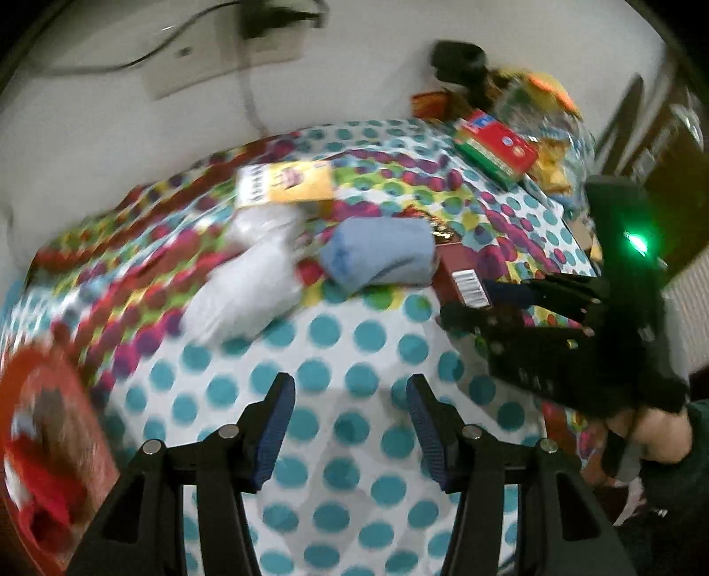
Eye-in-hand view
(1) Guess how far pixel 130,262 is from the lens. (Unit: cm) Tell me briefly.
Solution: The distance from the camera to pixel 130,262 is 20.7 cm.
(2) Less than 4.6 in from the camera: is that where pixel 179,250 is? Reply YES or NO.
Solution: NO
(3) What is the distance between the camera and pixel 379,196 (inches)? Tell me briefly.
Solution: The distance between the lens and pixel 379,196 is 10.5 in.
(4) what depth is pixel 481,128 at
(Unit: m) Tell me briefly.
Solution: From the viewpoint of this photo, pixel 481,128 is 0.283 m away.
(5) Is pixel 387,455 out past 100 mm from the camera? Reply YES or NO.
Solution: YES
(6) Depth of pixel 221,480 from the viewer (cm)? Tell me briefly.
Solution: The range from the camera to pixel 221,480 is 5.4 cm.
